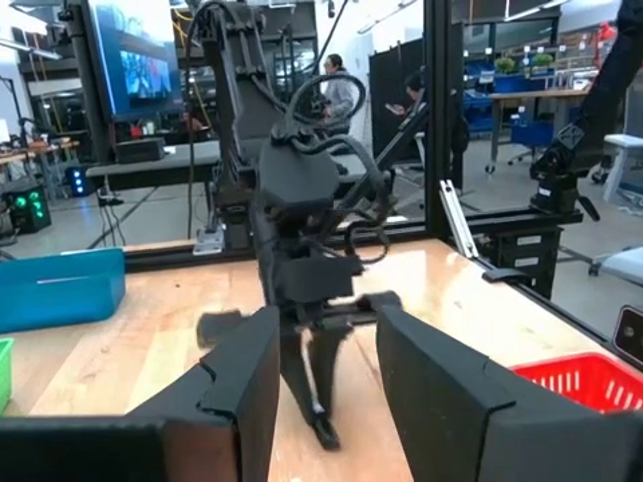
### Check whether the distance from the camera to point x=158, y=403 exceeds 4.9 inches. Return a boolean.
false

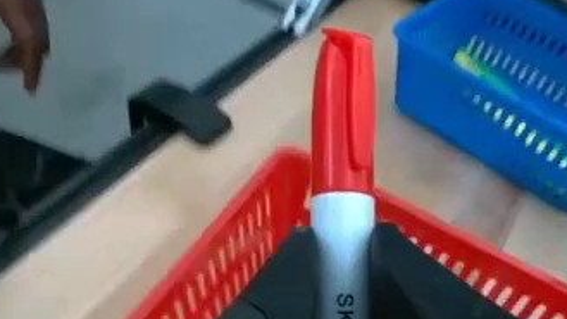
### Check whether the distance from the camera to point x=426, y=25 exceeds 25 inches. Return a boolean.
false

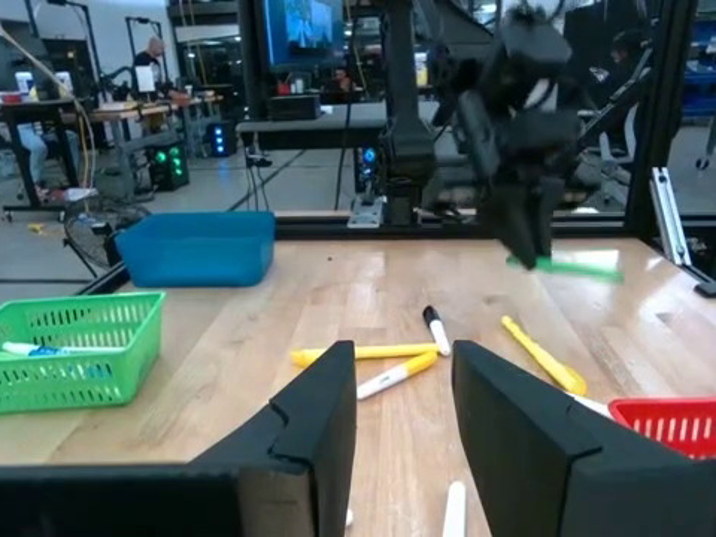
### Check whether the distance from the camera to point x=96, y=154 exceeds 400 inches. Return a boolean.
false

